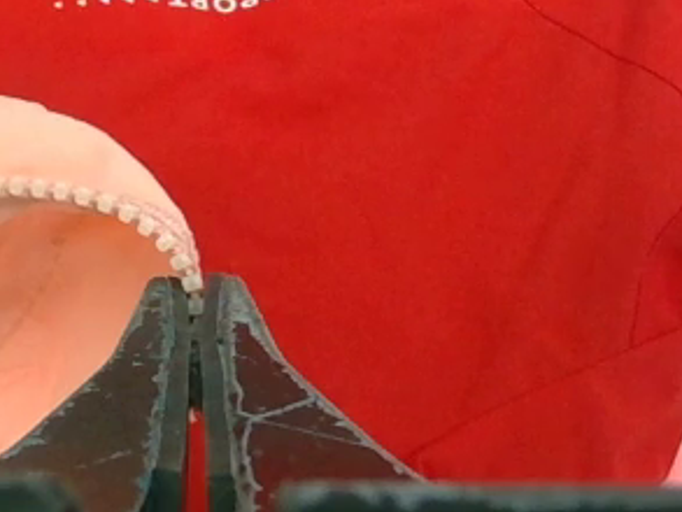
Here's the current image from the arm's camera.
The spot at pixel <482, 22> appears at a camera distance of 35.1 centimeters.
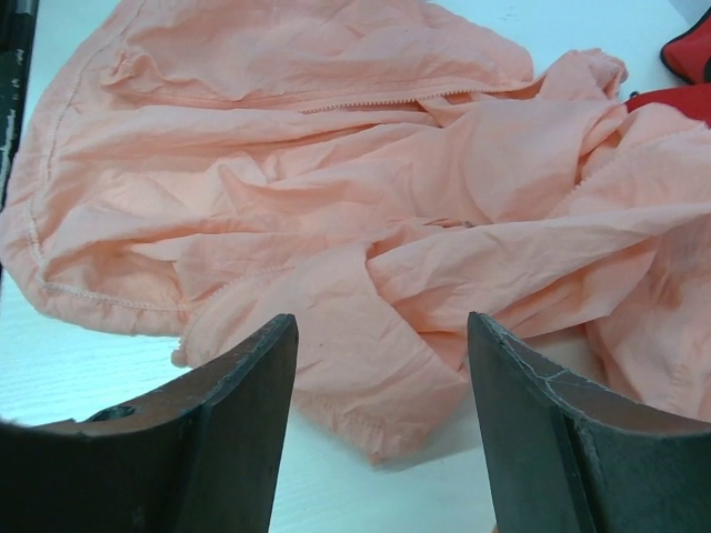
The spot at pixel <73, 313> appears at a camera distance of 28.8 centimeters.
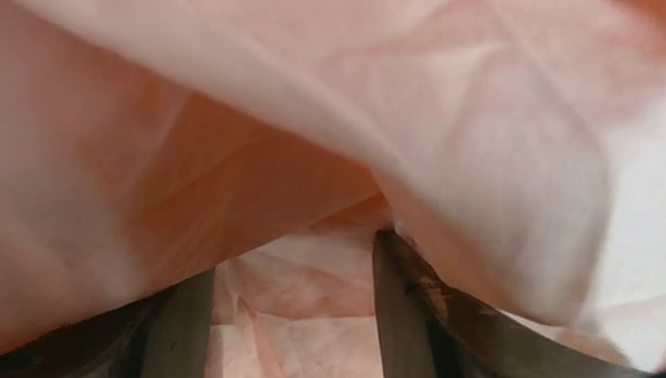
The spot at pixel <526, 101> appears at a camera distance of 13.4 centimeters.
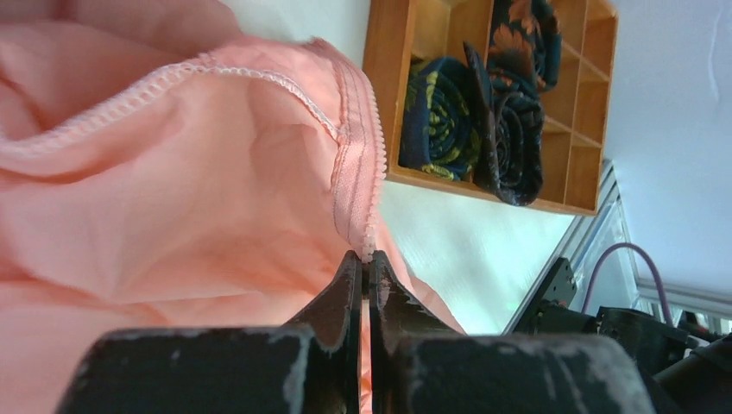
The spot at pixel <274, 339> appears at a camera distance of 3.3 centimeters.
